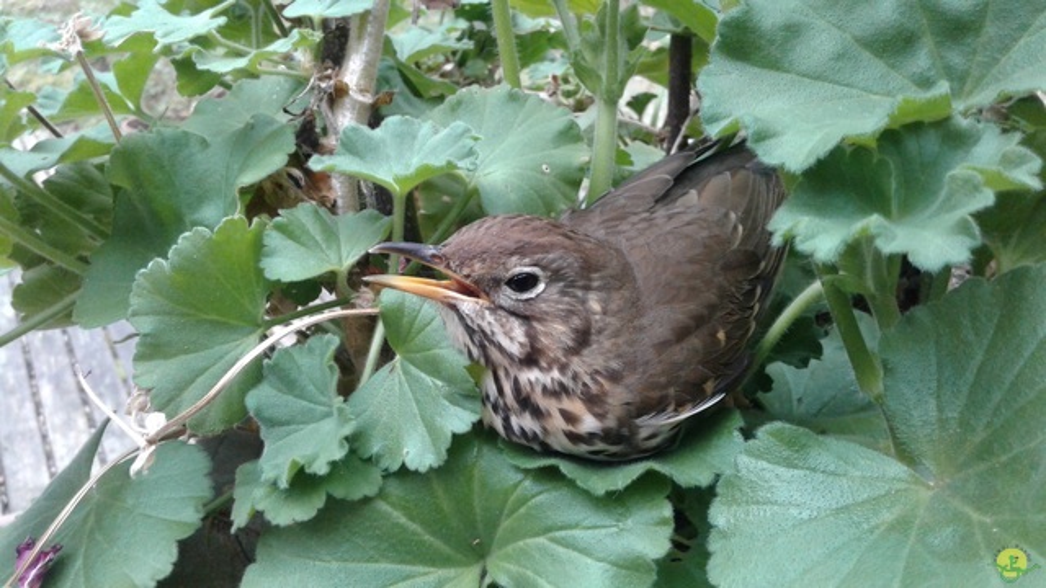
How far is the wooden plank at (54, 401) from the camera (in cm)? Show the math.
Edges: (33, 333), (66, 463)
True size ≈ 8.2 cm
Size in pixels = √((66 − 33)² + (463 − 333)²) = 134 px
Focal length ≈ 1020 px
Depth = focal length × true size ÷ size in pixels = 1020 × 8.2 ÷ 134 = 62.4 cm
